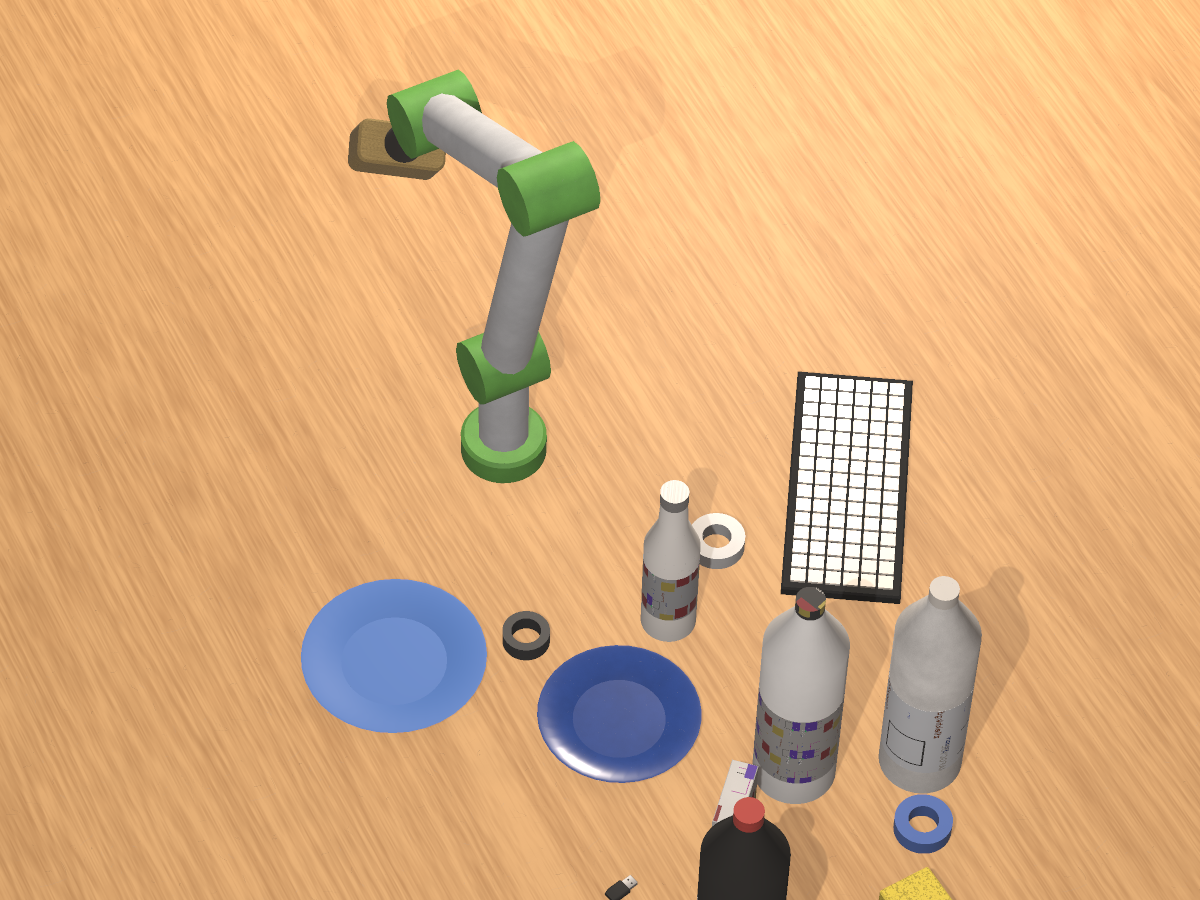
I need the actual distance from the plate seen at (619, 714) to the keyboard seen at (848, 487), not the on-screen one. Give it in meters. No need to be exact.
0.4 m
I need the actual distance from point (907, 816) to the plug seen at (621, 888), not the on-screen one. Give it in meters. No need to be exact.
0.3 m
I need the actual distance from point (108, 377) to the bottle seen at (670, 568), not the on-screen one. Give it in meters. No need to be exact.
0.7 m
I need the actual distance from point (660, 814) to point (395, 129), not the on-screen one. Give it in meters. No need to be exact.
0.8 m
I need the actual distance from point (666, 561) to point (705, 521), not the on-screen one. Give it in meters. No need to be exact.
0.2 m
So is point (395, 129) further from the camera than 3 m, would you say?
yep
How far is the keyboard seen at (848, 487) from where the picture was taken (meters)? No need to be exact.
4.5 m
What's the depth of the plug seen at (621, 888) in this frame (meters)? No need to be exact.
4.2 m
